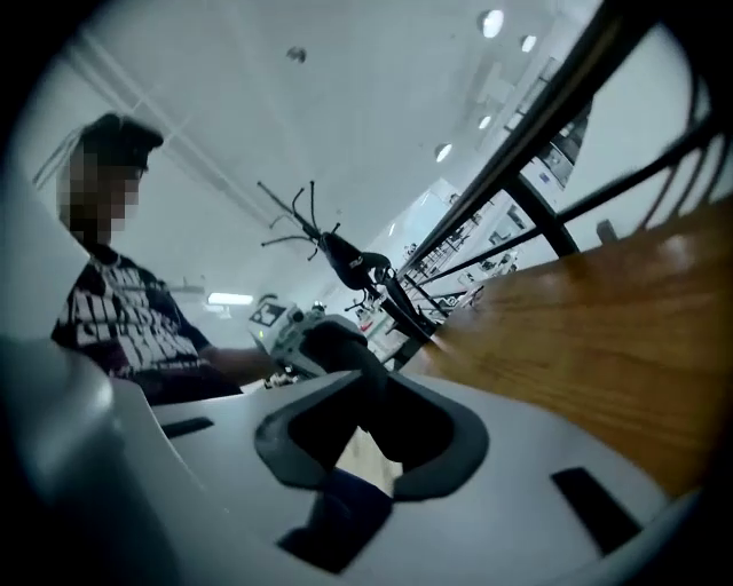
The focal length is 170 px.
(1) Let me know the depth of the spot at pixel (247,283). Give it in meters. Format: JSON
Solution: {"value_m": 3.72}
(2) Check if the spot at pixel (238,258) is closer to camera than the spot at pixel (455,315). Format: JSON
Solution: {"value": false}
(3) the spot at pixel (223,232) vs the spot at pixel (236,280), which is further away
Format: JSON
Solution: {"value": "spot at pixel (236,280)"}
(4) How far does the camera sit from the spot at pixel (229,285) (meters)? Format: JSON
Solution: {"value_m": 3.22}
